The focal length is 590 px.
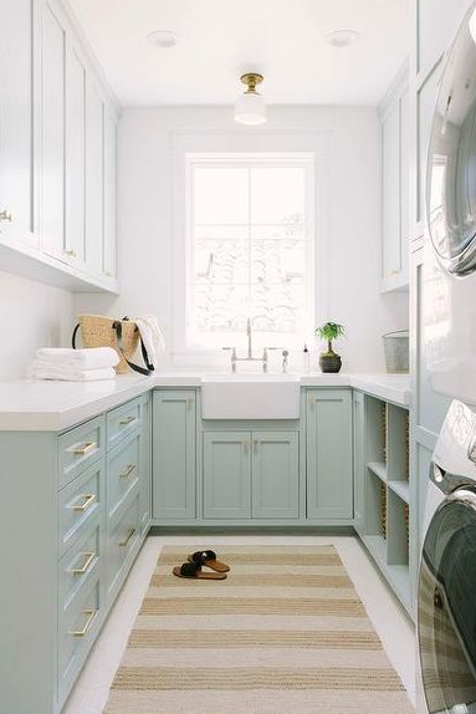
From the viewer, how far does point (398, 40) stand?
286 cm

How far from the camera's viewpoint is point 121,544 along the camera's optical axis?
93.5 inches

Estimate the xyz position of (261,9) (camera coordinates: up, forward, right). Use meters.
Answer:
(1.52, 2.57, 0.10)

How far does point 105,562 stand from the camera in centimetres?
207

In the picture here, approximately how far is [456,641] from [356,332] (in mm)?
2929

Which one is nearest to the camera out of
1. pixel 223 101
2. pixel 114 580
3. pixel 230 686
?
pixel 230 686

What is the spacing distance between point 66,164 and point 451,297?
2095mm

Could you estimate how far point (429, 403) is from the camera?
1946mm

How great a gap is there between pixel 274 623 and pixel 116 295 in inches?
89.0

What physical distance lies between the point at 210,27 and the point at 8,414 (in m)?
2.12

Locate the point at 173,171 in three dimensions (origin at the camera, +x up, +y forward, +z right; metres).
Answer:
(1.18, 3.74, -0.41)

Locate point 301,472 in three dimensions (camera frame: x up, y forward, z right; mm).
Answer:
(-621, 3215, 342)

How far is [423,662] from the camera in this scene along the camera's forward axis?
103 centimetres

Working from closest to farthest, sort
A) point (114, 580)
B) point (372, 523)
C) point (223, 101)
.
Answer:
point (114, 580) < point (372, 523) < point (223, 101)

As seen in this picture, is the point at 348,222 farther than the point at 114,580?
Yes

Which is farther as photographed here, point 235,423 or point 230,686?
point 235,423

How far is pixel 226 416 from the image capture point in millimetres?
3155

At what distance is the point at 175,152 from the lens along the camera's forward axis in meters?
3.73

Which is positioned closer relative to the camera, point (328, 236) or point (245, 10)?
point (245, 10)

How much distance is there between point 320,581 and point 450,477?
1.85 meters

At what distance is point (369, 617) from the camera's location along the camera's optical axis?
226 cm

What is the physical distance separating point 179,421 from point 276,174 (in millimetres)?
1758

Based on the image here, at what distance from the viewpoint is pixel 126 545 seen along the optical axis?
97.8 inches
